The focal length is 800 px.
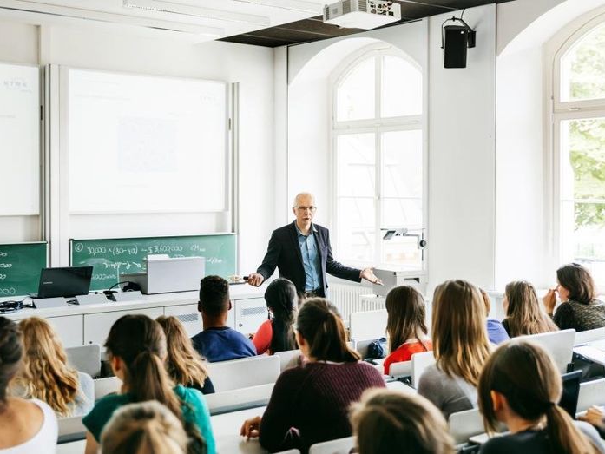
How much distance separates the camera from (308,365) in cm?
275

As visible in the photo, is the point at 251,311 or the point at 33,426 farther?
the point at 251,311

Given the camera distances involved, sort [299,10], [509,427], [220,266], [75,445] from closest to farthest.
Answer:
[509,427] → [75,445] → [299,10] → [220,266]

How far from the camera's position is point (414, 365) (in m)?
3.36

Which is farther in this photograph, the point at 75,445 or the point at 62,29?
the point at 62,29

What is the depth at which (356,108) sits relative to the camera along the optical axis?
839 centimetres

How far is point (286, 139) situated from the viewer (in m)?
8.41

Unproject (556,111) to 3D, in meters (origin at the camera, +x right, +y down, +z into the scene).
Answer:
(2.09, -0.95, 6.55)

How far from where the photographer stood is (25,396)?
307 cm

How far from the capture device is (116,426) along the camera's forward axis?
166 cm

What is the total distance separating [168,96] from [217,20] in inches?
52.3

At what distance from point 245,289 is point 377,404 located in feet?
16.4

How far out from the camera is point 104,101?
7355 millimetres

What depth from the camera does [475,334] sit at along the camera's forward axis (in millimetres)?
3215

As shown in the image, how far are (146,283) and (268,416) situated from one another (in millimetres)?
3569

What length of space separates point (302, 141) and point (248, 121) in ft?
2.01

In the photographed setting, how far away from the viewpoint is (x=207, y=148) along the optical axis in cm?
804

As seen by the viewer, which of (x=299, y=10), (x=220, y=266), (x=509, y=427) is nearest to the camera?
(x=509, y=427)

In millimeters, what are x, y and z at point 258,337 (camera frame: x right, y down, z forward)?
(-247, 614, 4459)

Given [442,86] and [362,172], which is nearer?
[442,86]

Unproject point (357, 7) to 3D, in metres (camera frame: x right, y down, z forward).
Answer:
(0.37, -1.50, 5.47)

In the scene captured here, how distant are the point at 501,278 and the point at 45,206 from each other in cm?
394

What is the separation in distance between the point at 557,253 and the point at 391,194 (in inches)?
76.2
